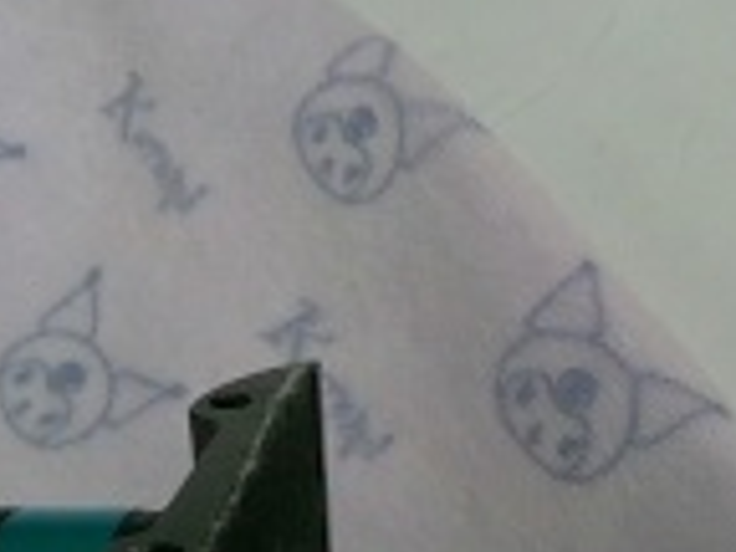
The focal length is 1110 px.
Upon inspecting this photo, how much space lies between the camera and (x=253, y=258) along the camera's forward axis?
0.182 meters

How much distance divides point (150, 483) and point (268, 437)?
82mm

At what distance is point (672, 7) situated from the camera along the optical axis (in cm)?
20.5

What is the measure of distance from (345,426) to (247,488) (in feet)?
0.264

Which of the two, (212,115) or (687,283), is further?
(212,115)

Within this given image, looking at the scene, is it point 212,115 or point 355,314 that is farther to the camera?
point 212,115

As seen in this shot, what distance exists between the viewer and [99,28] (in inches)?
8.58

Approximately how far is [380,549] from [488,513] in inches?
0.63

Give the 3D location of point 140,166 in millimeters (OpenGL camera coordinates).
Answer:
(-38, 18, -198)

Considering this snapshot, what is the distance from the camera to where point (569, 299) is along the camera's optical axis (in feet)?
0.519

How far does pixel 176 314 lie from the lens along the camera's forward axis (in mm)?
181

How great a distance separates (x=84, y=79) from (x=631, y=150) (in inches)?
3.89

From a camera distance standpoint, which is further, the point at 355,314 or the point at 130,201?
the point at 130,201

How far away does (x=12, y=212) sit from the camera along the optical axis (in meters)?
0.199

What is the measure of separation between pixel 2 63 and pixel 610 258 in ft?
0.387

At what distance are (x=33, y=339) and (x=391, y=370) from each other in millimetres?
60

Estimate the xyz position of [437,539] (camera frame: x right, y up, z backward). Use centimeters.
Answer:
(1.0, -3.7, -15.3)

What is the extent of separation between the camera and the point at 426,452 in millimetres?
158

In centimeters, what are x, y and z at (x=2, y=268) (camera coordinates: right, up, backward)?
(-6.0, 0.1, -19.2)

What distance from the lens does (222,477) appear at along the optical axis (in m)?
0.083

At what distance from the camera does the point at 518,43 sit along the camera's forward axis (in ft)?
0.671
